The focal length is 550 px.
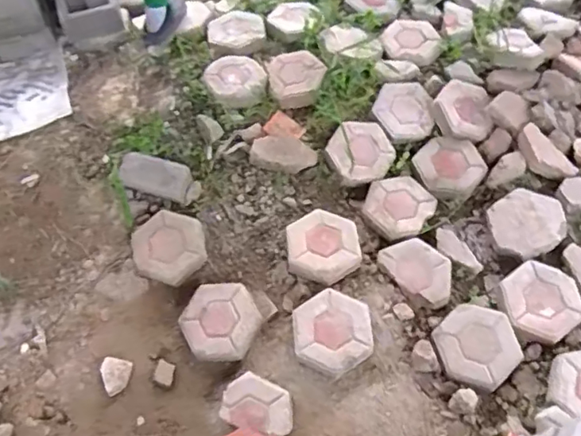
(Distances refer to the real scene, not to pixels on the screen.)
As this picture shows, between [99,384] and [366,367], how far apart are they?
70.5 cm

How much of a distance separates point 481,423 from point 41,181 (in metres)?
1.405

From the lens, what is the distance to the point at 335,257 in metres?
1.495

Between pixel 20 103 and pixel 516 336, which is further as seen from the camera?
pixel 20 103

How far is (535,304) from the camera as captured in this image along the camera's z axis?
1.420 metres

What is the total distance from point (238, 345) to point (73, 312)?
495 mm

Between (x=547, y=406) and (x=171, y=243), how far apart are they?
1.058 metres

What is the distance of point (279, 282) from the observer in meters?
1.521

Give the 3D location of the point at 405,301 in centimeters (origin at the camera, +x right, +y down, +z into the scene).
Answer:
(31.3, 22.5, 147.4)

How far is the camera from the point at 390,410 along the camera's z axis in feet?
4.423

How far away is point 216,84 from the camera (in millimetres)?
1768

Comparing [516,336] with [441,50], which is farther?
[441,50]

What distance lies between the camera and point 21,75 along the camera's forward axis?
190.6 cm

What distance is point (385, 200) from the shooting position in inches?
63.82

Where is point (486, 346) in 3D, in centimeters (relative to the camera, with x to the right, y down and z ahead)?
(49.5, 32.4, 136.8)

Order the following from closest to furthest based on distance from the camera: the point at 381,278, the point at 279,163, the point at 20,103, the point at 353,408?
the point at 353,408
the point at 381,278
the point at 279,163
the point at 20,103

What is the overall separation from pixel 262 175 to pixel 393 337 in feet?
2.023

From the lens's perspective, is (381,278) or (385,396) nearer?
(385,396)

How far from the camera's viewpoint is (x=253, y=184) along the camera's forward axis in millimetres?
1664

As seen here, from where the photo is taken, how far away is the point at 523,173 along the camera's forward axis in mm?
1658

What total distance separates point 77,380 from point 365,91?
1219 millimetres

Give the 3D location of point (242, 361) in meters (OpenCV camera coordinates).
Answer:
(-0.125, 0.376, 1.432)

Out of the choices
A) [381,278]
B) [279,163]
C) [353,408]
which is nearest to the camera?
[353,408]
